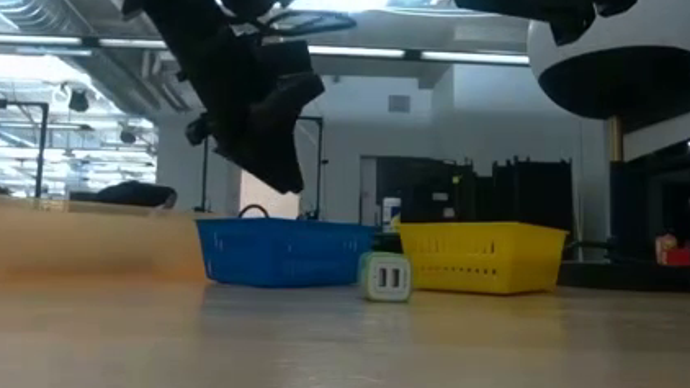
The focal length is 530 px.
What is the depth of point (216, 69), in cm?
44.2
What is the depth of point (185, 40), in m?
0.435
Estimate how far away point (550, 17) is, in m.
0.335
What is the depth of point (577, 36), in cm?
38.2
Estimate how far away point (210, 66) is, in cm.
43.9
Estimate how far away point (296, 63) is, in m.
0.484
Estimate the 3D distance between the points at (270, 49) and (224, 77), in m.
0.054
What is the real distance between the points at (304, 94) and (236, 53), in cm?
8.3
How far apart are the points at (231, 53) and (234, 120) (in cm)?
5.7
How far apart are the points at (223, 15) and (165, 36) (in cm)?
5.1
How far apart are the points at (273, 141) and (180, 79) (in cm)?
9.9
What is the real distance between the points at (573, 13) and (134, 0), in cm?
31.8
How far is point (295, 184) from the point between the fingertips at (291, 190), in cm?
1.8
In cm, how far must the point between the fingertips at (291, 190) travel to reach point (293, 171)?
2.8
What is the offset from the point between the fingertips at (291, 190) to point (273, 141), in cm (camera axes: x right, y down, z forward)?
-1.5, -4.3, -3.6
